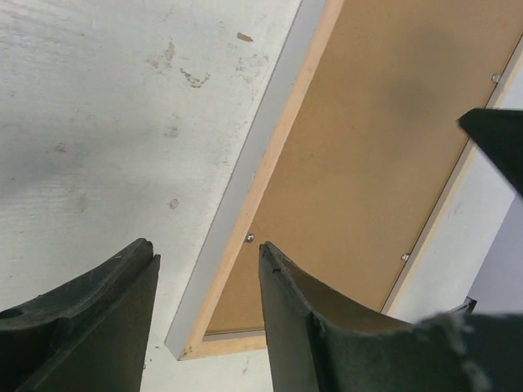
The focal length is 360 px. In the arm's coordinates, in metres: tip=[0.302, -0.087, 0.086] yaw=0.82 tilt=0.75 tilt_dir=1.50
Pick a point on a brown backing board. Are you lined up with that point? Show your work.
Brown backing board: at (416, 54)
Going straight down, the gripper lands at: (128, 185)
Offset right in the image ≈ 0.272 m
Offset up in the image ≈ 0.064 m
Image right, in the arm's axes = (cos(yaw), sin(yaw)) = (cos(0.82), sin(0.82)) = (0.682, 0.731)
Image up, in the arm's axes = (-sin(yaw), cos(yaw)) = (-0.731, 0.682)
Move = offset right × image right + offset up × image up = 0.272 × (0.682, 0.731) + 0.064 × (-0.731, 0.682) = (0.139, 0.242) m
Goal = tip + move = (0.302, -0.087) + (0.139, 0.242) = (0.441, 0.155) m
Length of the move = √(0.139² + 0.242²) = 0.279 m
Lined up (within 0.02 m)? 0.279 ≥ 0.02, so no
